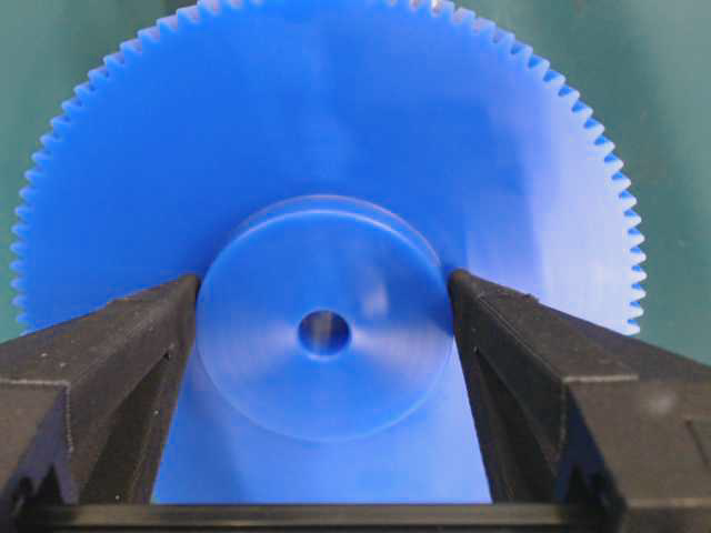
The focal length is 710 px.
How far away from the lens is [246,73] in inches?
6.25

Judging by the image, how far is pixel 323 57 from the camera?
0.16 m

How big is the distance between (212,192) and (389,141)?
0.04 m

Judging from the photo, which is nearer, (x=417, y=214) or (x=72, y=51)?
(x=417, y=214)

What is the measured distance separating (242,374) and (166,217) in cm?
4.2

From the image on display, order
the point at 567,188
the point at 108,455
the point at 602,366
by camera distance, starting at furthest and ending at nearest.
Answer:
the point at 567,188
the point at 108,455
the point at 602,366

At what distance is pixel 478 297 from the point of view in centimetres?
13.7

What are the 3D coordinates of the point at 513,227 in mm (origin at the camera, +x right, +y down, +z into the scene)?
(41, -8, 169)

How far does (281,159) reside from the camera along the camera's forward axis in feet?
0.54

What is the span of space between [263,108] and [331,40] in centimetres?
2.1

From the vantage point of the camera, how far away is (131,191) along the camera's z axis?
0.548 ft

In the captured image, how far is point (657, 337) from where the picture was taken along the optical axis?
0.812 feet

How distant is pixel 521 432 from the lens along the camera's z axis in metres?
0.13

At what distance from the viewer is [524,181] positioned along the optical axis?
0.17 m

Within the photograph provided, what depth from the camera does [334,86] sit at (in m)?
0.16

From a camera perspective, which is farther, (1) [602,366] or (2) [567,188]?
(2) [567,188]

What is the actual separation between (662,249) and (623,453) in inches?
6.97

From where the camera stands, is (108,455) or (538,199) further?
(538,199)

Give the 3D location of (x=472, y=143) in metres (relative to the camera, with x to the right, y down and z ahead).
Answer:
(0.030, -0.027, 0.164)

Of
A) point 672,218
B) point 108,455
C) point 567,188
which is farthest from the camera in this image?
point 672,218

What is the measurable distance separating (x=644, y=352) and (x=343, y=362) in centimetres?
7.3

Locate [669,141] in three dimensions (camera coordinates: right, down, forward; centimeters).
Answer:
(11.2, -4.1, 24.2)

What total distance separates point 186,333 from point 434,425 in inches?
2.62
